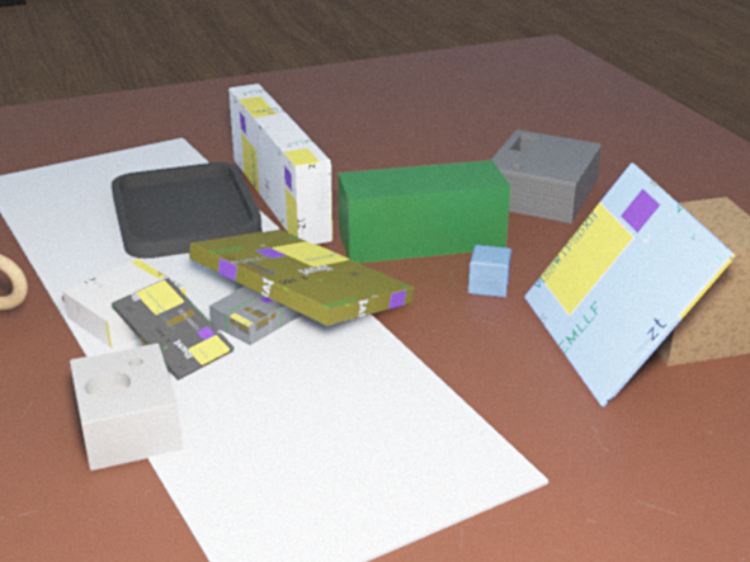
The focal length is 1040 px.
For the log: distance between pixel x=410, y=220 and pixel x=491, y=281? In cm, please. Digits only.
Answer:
9
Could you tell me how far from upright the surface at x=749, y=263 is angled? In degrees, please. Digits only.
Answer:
0
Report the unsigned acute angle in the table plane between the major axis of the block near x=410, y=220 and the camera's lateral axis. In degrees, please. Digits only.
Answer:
11
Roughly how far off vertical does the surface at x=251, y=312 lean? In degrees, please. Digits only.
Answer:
90
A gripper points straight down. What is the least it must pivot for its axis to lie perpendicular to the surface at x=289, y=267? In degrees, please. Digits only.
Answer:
15
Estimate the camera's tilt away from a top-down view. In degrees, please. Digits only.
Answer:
59
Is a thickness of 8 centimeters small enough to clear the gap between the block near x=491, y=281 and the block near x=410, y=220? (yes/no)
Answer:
No
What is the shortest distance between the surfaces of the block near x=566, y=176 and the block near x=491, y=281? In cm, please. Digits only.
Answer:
12
